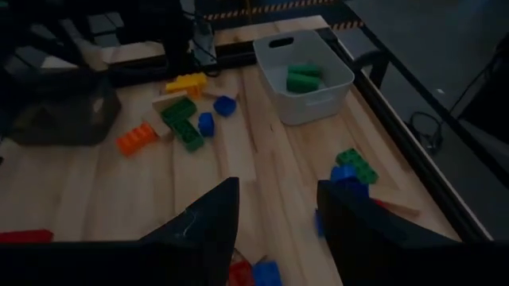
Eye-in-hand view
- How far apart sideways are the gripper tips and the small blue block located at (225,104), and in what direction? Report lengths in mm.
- left by 73 mm
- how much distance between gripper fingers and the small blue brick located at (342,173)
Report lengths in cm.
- 30.2 cm
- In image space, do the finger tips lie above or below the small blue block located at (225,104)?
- below
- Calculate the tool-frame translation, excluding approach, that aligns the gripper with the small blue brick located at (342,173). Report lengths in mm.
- right by 117 mm, then down by 121 mm
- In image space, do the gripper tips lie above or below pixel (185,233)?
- above
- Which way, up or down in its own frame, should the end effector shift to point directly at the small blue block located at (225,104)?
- down
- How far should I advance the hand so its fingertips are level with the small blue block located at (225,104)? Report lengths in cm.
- 40.4 cm
